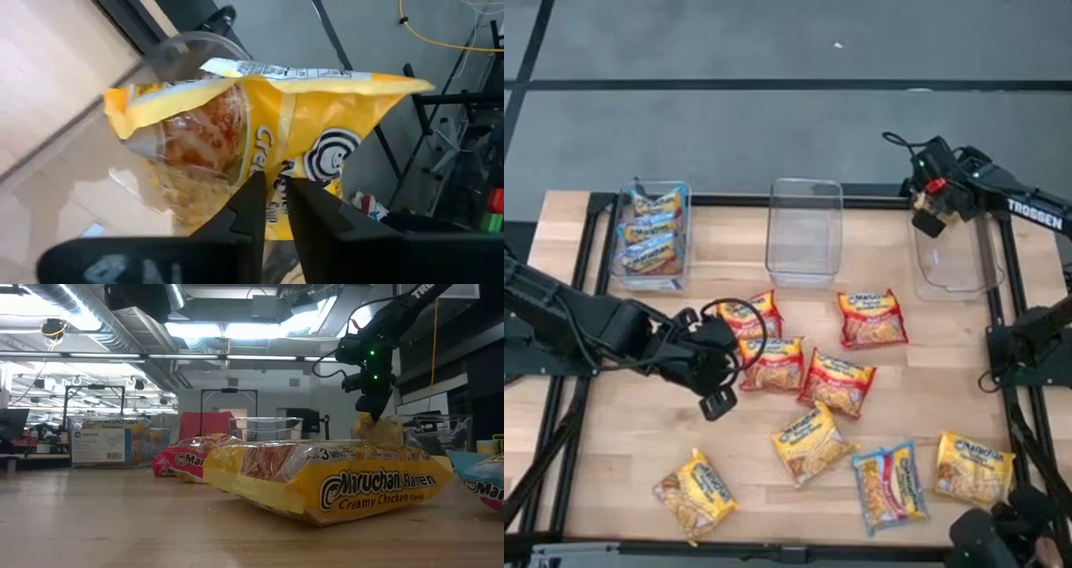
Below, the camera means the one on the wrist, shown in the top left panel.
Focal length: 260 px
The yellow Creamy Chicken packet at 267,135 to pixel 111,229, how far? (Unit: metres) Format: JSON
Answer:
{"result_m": 0.156}
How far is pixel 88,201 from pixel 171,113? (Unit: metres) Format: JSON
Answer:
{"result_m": 0.121}
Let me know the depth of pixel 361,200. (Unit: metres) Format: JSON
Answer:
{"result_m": 1.773}
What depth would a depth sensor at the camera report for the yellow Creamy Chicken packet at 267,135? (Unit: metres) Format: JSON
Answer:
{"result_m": 0.093}
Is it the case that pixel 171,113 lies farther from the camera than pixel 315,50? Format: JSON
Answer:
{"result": false}
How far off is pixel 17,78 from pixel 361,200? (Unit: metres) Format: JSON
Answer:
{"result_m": 1.914}
